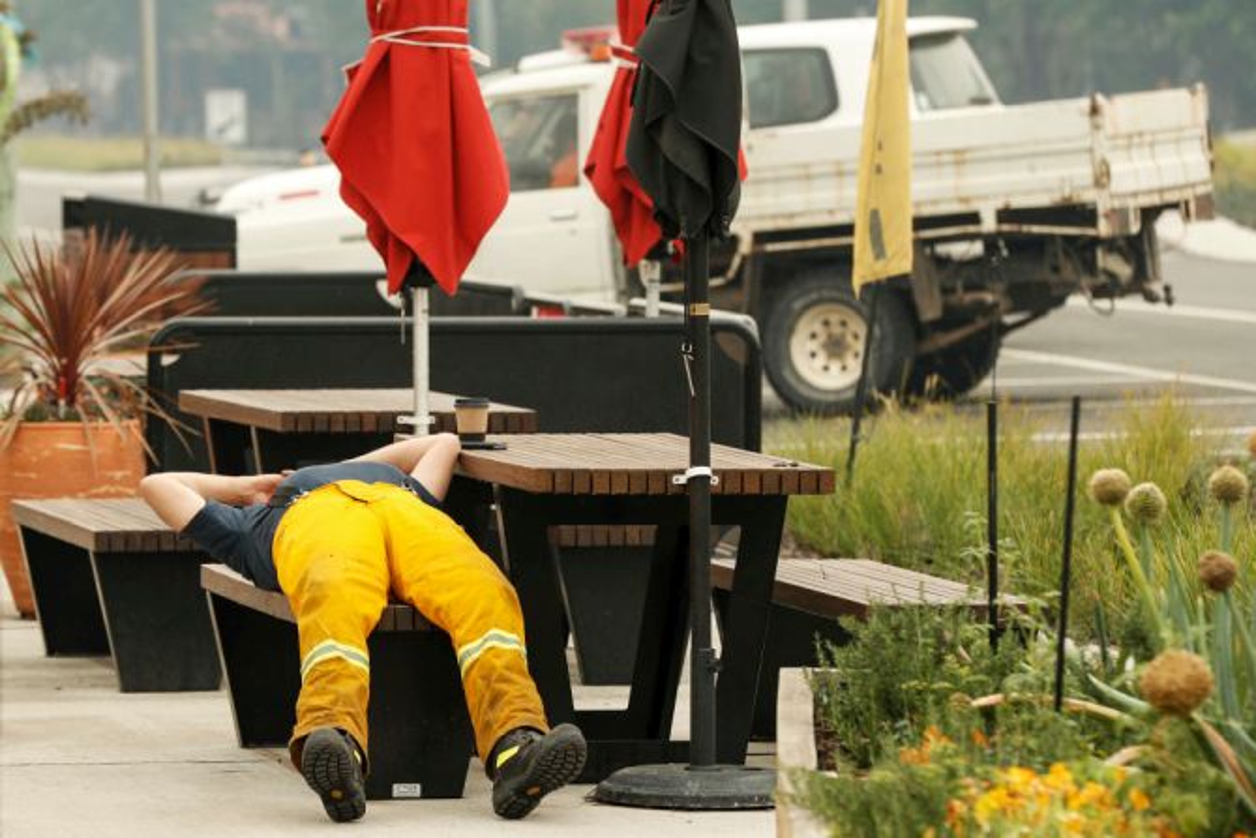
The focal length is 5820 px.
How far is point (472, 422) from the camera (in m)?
14.953
